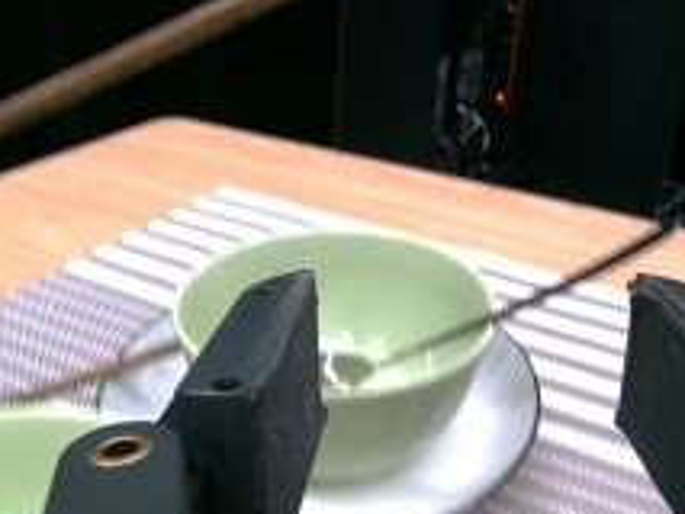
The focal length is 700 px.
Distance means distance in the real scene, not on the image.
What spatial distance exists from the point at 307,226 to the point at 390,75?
116.8 cm

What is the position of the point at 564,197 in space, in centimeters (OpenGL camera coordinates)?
(64.5, 17.3, -199.0)

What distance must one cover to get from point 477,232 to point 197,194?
21.2cm

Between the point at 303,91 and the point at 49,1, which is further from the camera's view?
the point at 303,91

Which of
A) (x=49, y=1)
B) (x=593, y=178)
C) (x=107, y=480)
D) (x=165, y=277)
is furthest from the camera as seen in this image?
(x=593, y=178)

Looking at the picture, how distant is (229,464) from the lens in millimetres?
72

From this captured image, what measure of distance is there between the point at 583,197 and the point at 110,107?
3.859ft

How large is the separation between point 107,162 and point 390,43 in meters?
1.08

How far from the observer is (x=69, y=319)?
15.45 inches

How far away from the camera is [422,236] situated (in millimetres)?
481

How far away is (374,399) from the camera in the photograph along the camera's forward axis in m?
0.22

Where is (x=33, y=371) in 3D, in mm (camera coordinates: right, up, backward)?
(-149, -56, -353)

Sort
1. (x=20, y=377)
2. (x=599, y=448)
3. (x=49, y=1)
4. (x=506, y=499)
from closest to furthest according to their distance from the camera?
(x=506, y=499) < (x=599, y=448) < (x=20, y=377) < (x=49, y=1)

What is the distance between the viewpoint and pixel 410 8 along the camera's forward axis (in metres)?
1.51

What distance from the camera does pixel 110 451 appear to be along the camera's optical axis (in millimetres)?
70

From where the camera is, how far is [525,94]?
6.515 feet

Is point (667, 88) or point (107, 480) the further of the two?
point (667, 88)

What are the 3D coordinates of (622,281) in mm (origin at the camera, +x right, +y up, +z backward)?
(177, -15, -425)

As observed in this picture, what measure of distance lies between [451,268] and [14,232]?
32.3cm

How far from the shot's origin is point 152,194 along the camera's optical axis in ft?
1.78

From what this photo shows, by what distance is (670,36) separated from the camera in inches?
57.87

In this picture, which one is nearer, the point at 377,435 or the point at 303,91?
the point at 377,435

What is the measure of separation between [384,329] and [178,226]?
22.6 cm
